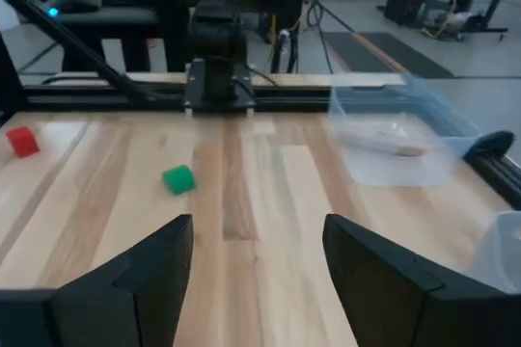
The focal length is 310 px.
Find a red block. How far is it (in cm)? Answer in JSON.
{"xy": [20, 136], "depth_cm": 43.6}
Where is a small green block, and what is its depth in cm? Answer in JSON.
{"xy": [179, 181], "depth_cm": 39.3}
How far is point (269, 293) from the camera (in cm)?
29.0
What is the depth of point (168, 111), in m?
0.562
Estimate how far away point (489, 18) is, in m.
4.320
